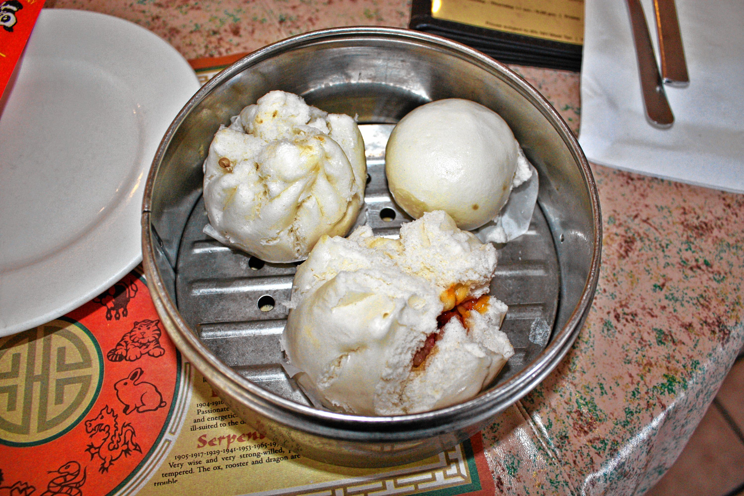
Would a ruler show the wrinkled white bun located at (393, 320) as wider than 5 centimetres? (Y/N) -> Y
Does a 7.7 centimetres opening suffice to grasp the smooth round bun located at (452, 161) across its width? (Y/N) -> Y
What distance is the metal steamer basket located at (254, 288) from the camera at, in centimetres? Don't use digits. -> twenty-five centimetres
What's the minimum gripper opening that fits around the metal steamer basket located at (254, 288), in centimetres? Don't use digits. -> nineteen centimetres
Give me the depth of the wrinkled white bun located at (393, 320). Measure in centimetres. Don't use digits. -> nineteen centimetres
